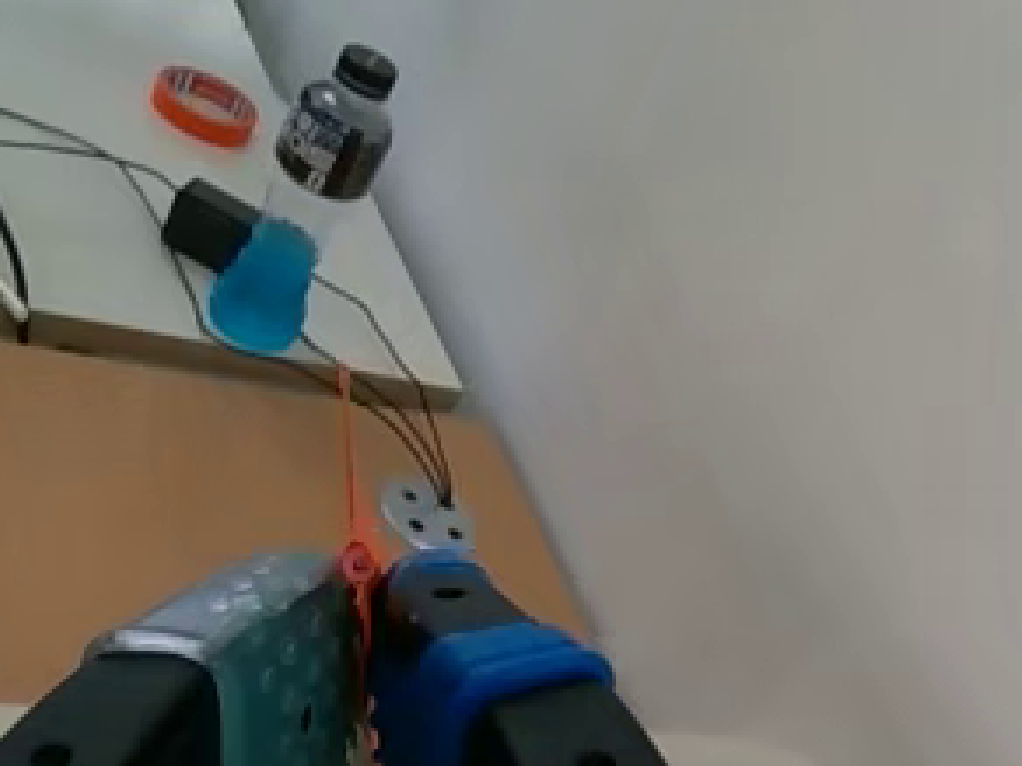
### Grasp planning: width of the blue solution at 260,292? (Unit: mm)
61 mm

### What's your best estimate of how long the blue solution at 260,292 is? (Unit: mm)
96 mm

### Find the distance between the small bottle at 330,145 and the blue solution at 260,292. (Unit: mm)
131 mm

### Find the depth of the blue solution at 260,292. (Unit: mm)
971 mm

